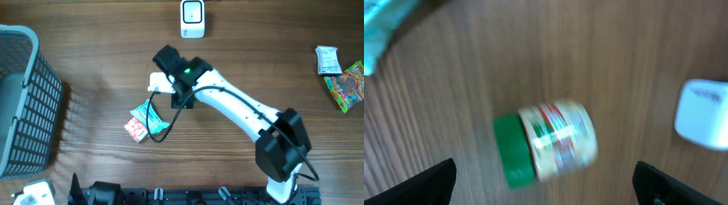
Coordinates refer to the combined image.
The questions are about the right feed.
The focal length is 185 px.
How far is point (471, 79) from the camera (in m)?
0.17
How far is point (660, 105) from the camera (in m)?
0.27
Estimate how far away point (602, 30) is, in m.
0.20
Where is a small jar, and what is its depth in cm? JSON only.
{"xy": [549, 146], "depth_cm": 15.1}
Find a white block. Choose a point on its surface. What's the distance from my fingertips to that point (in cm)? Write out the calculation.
Where the fingertips would meet: pixel (543, 169), depth ≈ 9.5 cm
White block: pixel (702, 123), depth ≈ 25.1 cm
Forward = object depth - fingertip depth = 25.1 - 9.5 = 15.6 cm
Right of the fingertips ≈ 21.8 cm
Down from the fingertips ≈ -0.5 cm
Total distance = sqrt(forward^2 + right^2 + down^2) = sqrt(15.6^2 + 21.8^2 + (-0.5)^2) = 26.8 cm
